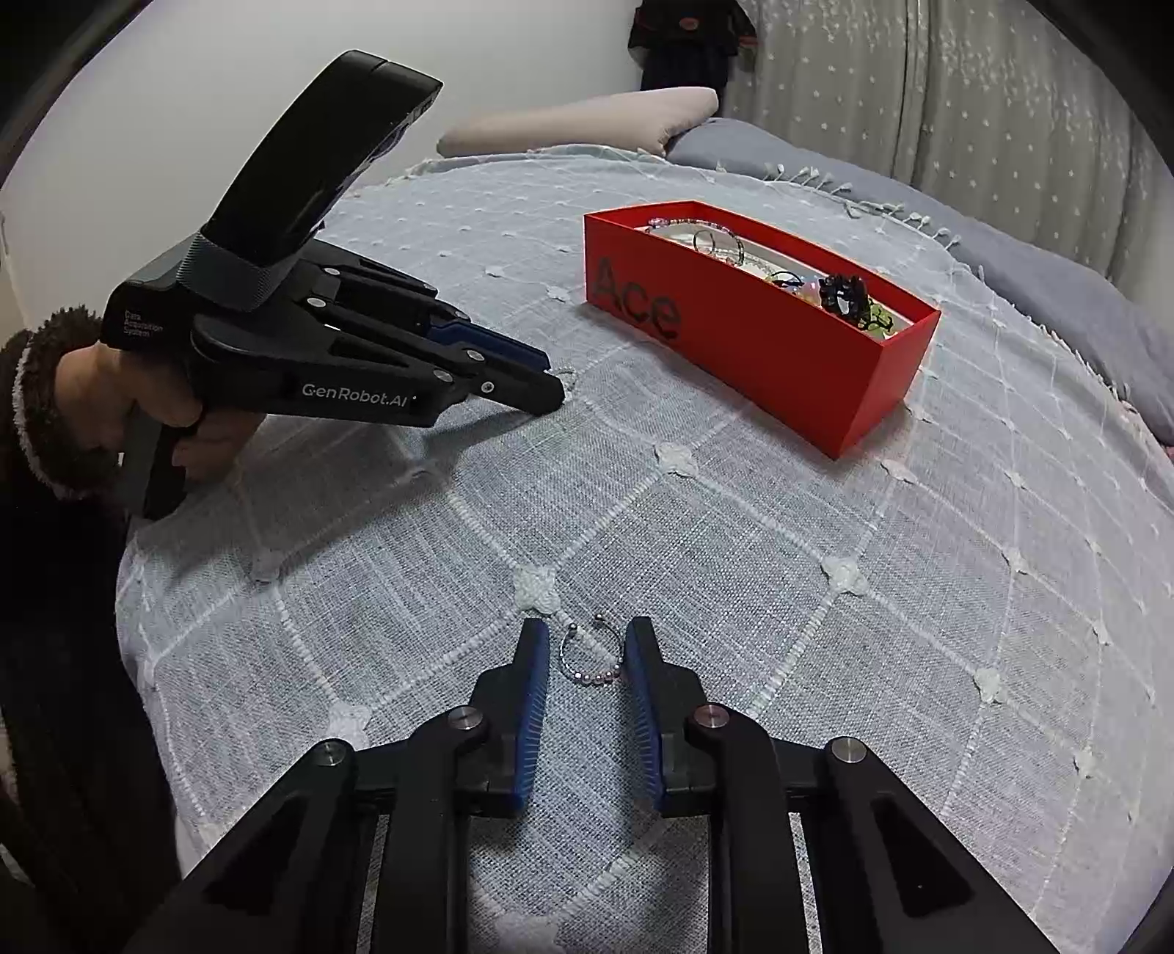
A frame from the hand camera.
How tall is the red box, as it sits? It stands 5.1 cm high.
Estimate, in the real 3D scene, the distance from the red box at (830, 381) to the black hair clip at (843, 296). Around 3.7 cm.
